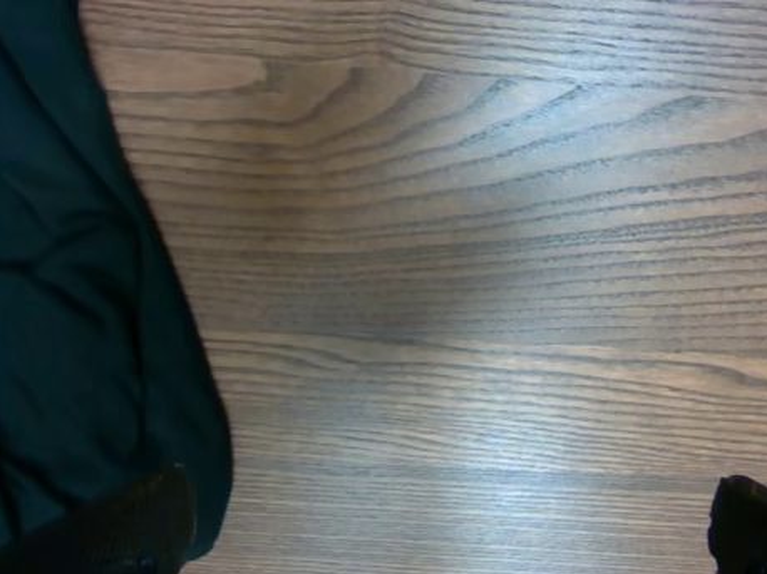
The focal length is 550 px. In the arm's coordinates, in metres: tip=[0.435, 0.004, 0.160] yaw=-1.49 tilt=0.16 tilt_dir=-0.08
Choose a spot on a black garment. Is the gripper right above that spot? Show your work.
Black garment: pixel (69, 400)
Going straight down, the gripper lands at: (444, 271)
Gap right in the image ~ -0.177 m
Gap up in the image ~ -0.061 m
Image right, in the arm's axes = (cos(yaw), sin(yaw)) = (cos(-1.49), sin(-1.49)) = (0.081, -0.997)
Image up, in the arm's axes = (-sin(yaw), cos(yaw)) = (0.997, 0.081)
Move = gap right * image right + gap up * image up = -0.177 * (0.081, -0.997) + (-0.061) * (0.997, 0.081) = (-0.075, 0.172) m
New position = tip + move = (0.435, 0.004) + (-0.075, 0.172) = (0.360, 0.176) m
Distance to move = sqrt((-0.075)**2 + 0.172**2) = 0.188 m
Lined up (within 0.02 m)? 0.188 >= 0.02, so no
